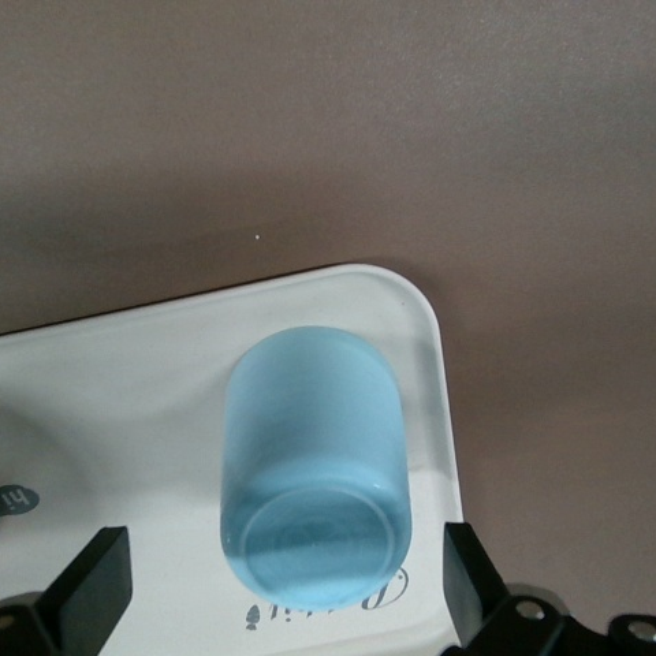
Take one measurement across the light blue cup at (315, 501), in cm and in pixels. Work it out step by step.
Actual size: about 10.2 cm
Edge pixels: (315, 327), (315, 611)
Size in pixels = 611 - 327 = 284 px
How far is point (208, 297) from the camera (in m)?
0.211
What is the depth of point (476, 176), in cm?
20.1
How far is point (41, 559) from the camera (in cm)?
25.0
